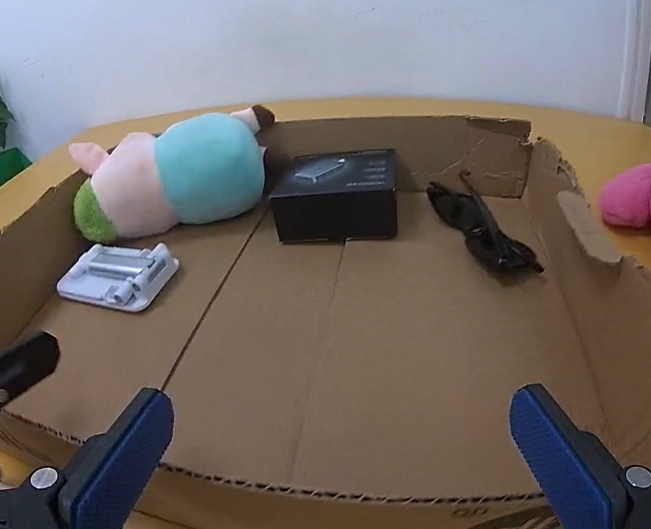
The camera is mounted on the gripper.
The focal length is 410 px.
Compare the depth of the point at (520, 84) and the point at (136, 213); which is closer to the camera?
point at (136, 213)

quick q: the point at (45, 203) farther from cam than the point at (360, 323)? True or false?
true

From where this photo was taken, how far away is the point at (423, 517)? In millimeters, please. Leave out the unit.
96

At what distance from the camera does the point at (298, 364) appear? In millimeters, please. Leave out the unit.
234

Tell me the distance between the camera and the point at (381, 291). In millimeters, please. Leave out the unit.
280

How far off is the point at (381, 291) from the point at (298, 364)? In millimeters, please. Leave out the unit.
82

